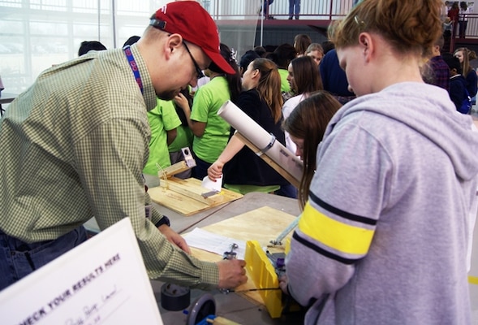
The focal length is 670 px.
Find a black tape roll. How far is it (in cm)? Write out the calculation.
Position in the image: (174, 296)
Opposite edges: (161, 295), (190, 299)
Apparent size = sqrt((190 - 161)^2 + (299 - 295)^2) = 29 px
Real size ≈ 7.9 cm
Distance = focal length * real size / apparent size = 670 * 7.9 / 29 = 182.5 cm
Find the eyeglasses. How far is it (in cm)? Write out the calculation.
Position in the image: (195, 63)
Opposite edges: (183, 41), (201, 77)
Apparent size = sqrt((201 - 183)^2 + (77 - 41)^2) = 40 px
Real size ≈ 11.6 cm
Distance = focal length * real size / apparent size = 670 * 11.6 / 40 = 194.3 cm
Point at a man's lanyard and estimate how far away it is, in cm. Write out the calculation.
Position in the image: (133, 66)
Opposite edges: (126, 45), (142, 93)
Apparent size = sqrt((142 - 126)^2 + (93 - 45)^2) = 51 px
Real size ≈ 13.0 cm
Distance = focal length * real size / apparent size = 670 * 13.0 / 51 = 170.8 cm
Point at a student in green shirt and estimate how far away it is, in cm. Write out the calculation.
Position in the image: (208, 115)
Opposite edges: (197, 177), (226, 45)
Apparent size = sqrt((226 - 197)^2 + (177 - 45)^2) = 135 px
Real size ≈ 66.6 cm
Distance = focal length * real size / apparent size = 670 * 66.6 / 135 = 330.5 cm
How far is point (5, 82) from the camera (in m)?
4.106
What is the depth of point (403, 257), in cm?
142.5
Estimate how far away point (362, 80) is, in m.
1.522
